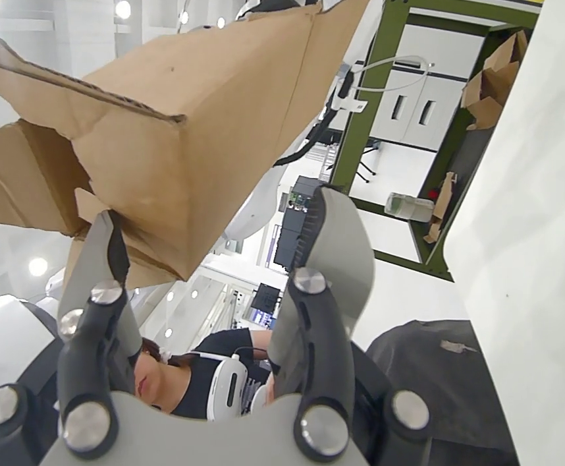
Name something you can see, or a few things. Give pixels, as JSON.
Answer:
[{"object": "carton", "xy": [176, 153]}, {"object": "green rack", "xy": [374, 78]}]

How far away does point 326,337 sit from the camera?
0.078 metres

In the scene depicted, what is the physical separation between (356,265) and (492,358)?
344 mm

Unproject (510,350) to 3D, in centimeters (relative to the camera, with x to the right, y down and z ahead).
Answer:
(21.6, 11.2, 33.5)

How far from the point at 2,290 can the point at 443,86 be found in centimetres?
484.8

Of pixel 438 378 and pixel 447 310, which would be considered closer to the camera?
pixel 438 378

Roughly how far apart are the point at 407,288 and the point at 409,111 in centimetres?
116.0

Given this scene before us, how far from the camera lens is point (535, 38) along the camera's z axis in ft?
1.248

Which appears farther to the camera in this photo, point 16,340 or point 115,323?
point 16,340

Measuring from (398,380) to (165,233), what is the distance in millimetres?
590

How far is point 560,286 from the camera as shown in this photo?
292 millimetres

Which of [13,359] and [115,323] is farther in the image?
[13,359]

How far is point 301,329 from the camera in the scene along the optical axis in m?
0.084

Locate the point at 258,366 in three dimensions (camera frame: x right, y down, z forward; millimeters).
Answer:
(-62, 330, 808)

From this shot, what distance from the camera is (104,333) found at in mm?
70

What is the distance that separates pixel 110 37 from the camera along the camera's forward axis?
3.415m

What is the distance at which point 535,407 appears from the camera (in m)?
0.286

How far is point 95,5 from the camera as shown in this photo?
310.1cm
